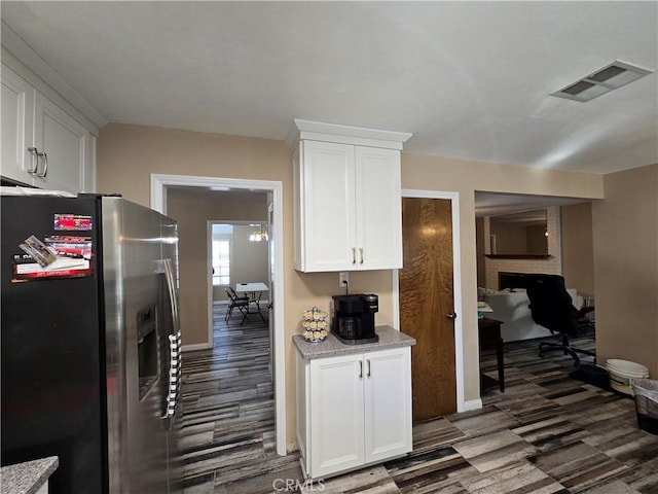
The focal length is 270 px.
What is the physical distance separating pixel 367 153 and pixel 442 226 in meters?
1.15

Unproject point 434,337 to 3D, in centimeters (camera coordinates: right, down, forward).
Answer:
(104, 89, 268)

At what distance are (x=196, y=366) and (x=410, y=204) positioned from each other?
369 cm

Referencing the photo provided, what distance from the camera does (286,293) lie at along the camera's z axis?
227 cm

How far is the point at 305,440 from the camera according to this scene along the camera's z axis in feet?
6.30

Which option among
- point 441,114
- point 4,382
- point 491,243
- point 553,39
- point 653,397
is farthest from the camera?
point 491,243

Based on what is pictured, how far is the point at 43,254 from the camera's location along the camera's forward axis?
3.16 ft

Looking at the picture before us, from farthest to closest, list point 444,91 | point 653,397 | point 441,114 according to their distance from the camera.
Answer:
point 653,397 → point 441,114 → point 444,91

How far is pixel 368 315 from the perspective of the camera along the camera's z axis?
2.12 metres

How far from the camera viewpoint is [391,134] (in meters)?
2.14

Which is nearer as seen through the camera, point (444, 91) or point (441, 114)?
point (444, 91)

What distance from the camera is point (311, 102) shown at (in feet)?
5.63

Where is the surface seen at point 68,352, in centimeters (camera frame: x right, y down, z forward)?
(-96, 39, 100)

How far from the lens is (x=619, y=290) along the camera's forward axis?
3.29m

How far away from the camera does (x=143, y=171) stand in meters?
2.01

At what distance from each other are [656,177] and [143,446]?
5034 mm

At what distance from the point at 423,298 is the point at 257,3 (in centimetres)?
247

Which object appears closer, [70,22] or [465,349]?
[70,22]

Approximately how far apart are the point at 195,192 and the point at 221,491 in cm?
385

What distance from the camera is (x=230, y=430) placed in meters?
2.51

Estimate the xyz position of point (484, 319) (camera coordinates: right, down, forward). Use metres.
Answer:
(1.81, 0.84, 3.16)

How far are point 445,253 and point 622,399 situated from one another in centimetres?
253

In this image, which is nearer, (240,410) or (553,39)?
(553,39)
